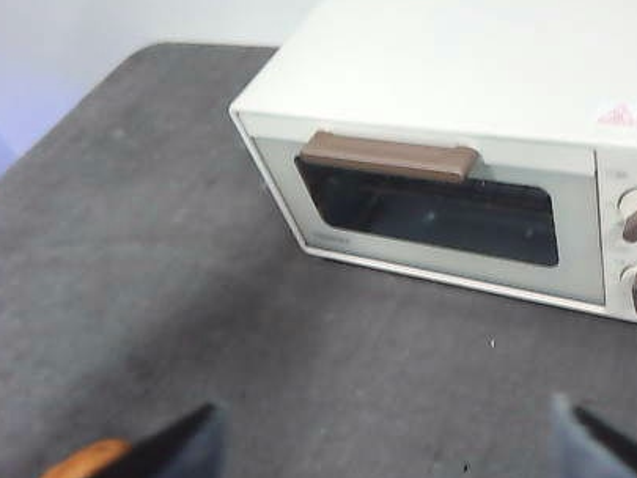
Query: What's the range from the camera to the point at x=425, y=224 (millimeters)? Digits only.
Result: 574
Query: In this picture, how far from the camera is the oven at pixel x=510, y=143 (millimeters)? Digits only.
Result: 454
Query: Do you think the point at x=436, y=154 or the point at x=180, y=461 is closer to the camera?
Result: point at x=180, y=461
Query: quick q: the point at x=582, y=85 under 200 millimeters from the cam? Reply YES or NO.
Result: NO.
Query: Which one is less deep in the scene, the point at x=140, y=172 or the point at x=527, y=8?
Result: point at x=527, y=8
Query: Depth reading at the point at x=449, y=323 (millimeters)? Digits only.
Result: 614
